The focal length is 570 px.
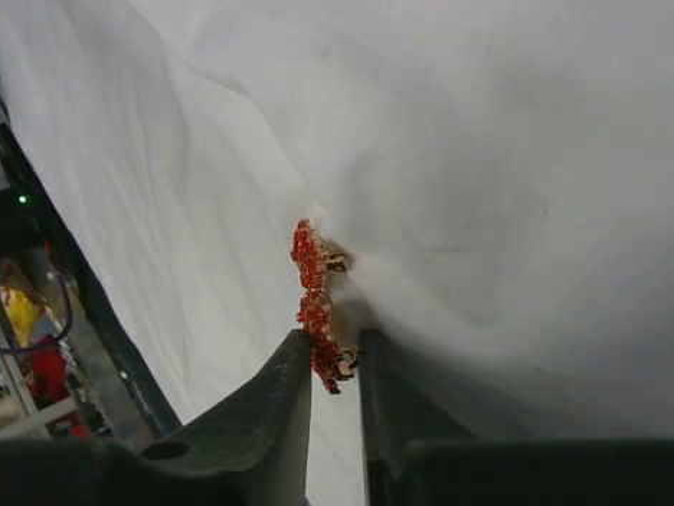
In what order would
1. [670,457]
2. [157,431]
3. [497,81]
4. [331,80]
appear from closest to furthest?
[670,457] → [497,81] → [331,80] → [157,431]

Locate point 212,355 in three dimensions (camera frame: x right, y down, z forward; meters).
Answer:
(-0.058, 0.048, 0.267)

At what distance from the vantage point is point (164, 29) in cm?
15.7

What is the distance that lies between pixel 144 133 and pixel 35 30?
14.0 cm

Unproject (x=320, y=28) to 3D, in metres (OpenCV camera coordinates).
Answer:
(-0.003, -0.042, 0.108)

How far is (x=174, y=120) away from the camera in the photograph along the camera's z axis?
19.8cm

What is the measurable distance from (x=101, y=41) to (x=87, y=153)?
0.110 metres

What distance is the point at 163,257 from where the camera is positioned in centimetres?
27.8

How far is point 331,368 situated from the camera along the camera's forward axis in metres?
0.144

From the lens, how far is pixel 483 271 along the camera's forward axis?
10.1 cm

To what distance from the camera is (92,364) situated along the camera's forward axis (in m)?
0.695

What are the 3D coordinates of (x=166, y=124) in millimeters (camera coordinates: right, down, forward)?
(-61, -46, 207)

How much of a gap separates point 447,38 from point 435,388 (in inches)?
3.00

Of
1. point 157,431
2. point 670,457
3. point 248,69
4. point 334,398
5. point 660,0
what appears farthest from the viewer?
point 157,431

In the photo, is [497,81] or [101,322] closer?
[497,81]

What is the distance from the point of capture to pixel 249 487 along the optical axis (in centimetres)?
6.3

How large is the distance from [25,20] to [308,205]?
0.892 feet

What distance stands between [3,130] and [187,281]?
16.91 inches

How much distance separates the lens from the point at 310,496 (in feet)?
0.763

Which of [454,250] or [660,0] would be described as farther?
[454,250]

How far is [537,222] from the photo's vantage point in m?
0.089

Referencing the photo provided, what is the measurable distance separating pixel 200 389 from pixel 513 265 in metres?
0.251

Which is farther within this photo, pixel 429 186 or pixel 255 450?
pixel 429 186
